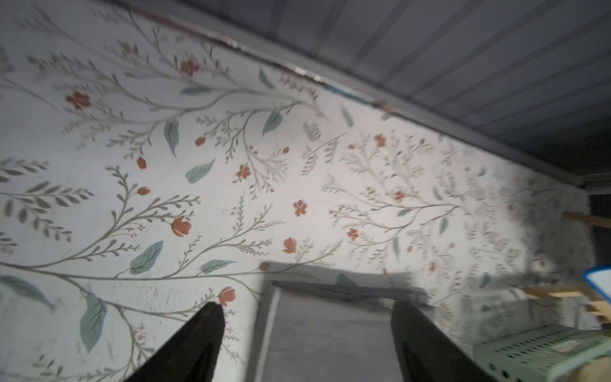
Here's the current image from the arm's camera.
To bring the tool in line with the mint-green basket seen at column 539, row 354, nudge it right.
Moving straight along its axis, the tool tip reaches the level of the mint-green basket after 3.8 in.
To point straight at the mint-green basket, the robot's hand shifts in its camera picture down.
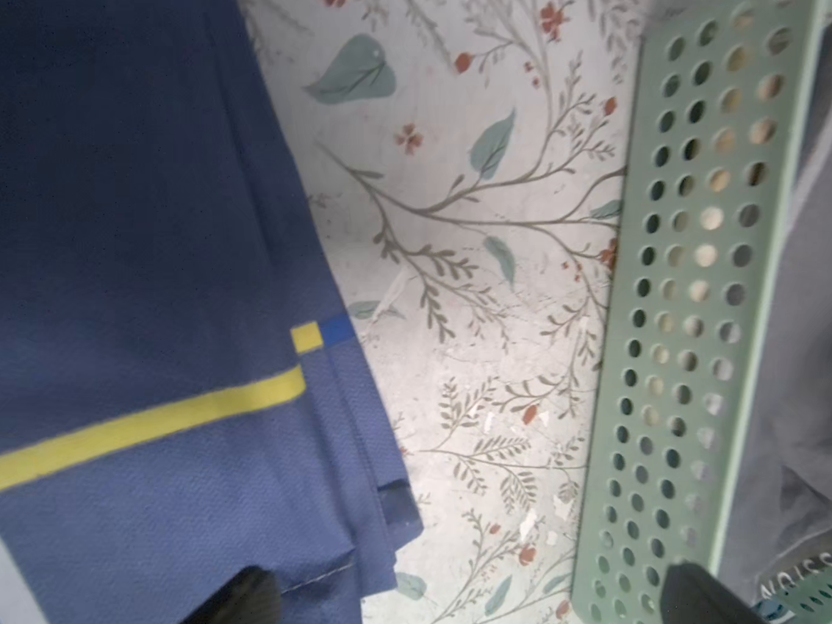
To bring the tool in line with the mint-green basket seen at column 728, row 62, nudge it right.
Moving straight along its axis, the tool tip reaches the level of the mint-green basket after 5.4 in.
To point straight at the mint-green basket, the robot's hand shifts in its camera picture up.
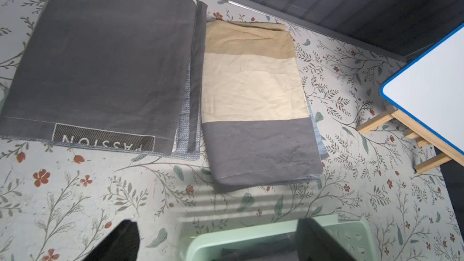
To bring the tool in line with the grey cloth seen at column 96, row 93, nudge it left.
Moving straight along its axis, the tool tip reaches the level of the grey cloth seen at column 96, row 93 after 7.0 in.
